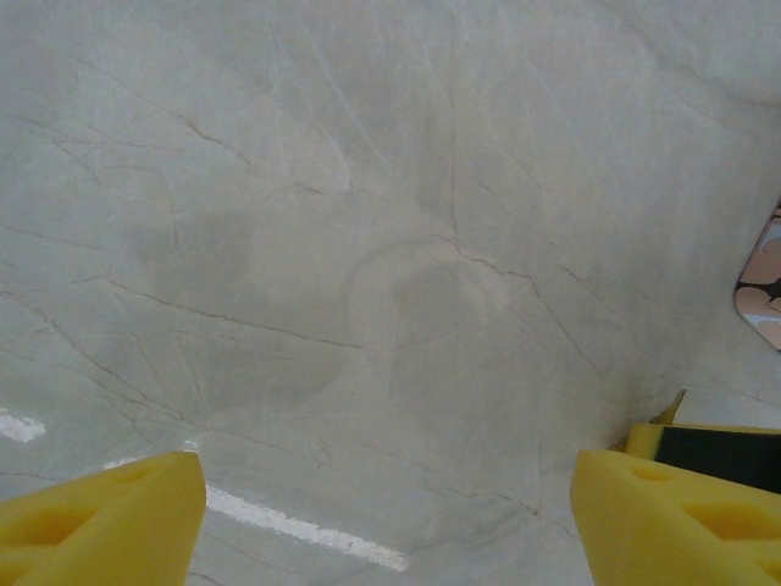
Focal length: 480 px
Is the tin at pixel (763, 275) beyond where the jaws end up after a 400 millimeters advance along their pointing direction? no
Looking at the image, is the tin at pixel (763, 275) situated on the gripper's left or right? right
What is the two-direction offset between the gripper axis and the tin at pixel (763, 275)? 184 millimeters to the right and 20 millimeters down
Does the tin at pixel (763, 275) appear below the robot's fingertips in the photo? no
